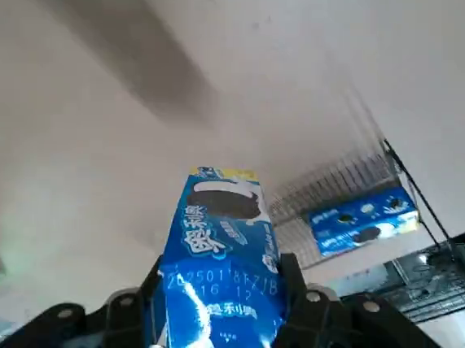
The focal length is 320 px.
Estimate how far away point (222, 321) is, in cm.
12.1
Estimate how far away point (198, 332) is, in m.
0.122
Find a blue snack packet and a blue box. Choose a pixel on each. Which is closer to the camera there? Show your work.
Blue snack packet: at (223, 286), depth ≈ 12.2 cm
Blue box: at (386, 214), depth ≈ 51.8 cm
Compare the depths: 12.2 < 51.8
Answer: blue snack packet
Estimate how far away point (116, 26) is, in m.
0.314
